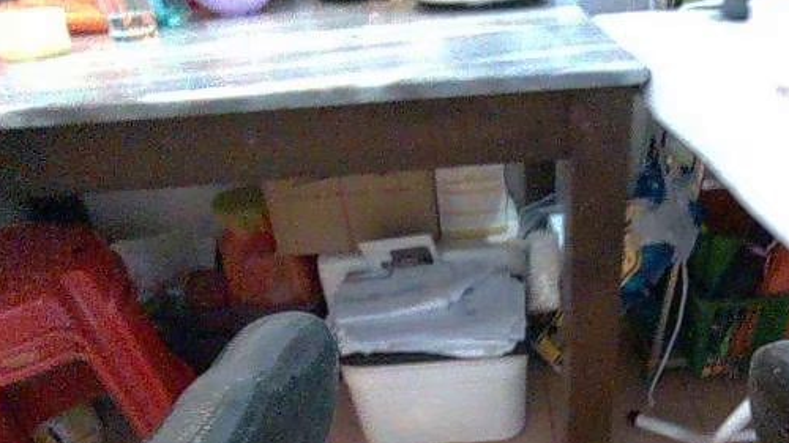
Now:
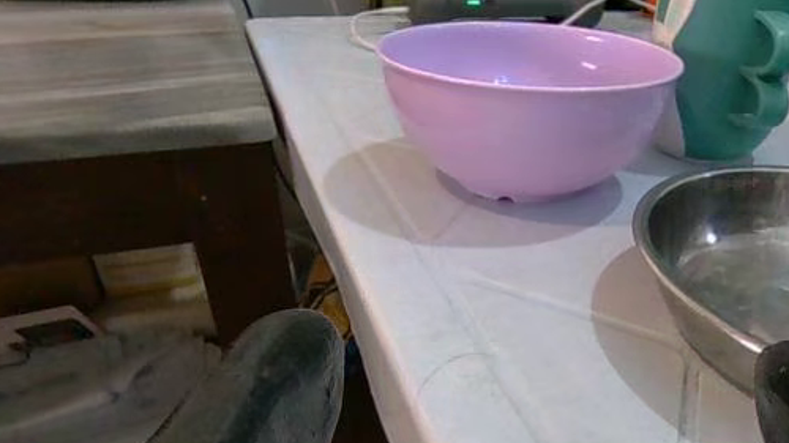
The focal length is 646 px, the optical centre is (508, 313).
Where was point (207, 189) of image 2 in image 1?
[591, 118]
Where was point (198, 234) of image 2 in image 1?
[577, 151]
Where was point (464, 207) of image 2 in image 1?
out of view
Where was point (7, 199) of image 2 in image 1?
[479, 118]
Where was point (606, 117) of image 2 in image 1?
out of view
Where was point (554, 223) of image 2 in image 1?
out of view
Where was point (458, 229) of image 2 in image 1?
out of view
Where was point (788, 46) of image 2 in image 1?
out of view
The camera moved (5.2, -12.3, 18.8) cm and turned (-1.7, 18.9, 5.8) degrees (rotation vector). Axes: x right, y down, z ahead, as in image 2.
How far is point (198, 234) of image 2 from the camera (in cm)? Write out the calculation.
Same point in image 1: (577, 151)
Lens distortion: small
Without the rotation = (577, 151) rotated by (1.7, -18.9, -5.8) degrees = (343, 131)
Parallax in x = 343 − 198 = 145 px
Pixels from centre = 343 − 508 = -165 px
Depth = (focal length × move right − pixels from centre × move ahead) / parallax = (646 × 5.2 − (-165) × 18.8) / 145 = (3359.2 − (-3102)) / 145 = 6461.2 / 145 = 44.6 cm
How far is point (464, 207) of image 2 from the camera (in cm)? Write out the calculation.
Same point in image 1: out of view, so can't triangulate
Depth by eye ≈ 30.3 cm
